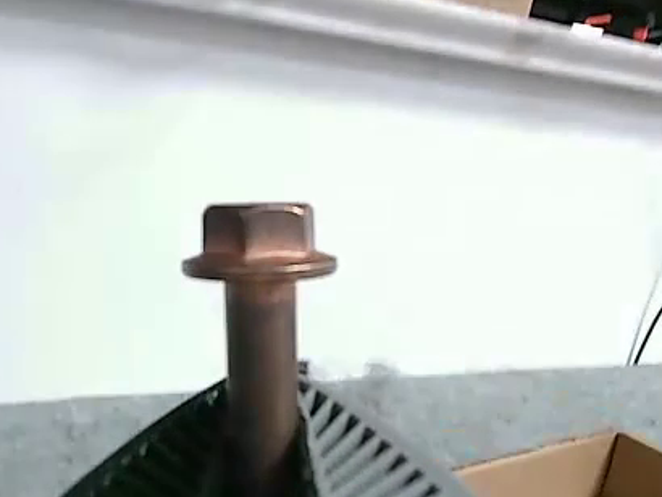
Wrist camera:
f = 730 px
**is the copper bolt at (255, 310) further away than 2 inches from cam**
Yep

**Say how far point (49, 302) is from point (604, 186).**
About 18.7 inches apart.

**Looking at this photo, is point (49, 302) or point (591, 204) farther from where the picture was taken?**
Point (591, 204) is further.

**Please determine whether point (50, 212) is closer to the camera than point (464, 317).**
Yep

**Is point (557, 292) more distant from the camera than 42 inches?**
Nope

